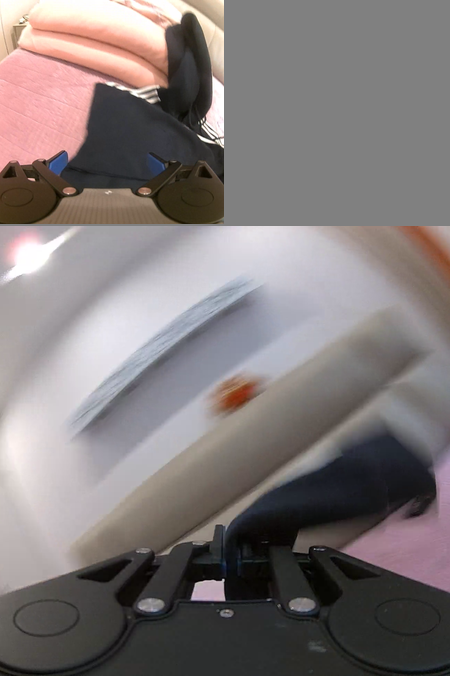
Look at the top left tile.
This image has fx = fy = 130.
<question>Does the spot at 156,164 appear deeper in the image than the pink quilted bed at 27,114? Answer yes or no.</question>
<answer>No.</answer>
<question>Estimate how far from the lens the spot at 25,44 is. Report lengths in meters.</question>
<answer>0.327</answer>
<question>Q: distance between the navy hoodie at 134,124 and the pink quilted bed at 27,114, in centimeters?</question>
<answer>23.3</answer>
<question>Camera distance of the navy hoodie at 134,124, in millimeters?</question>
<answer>270</answer>
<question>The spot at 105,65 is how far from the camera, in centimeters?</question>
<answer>32.7</answer>
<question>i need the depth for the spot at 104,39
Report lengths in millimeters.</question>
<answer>289</answer>
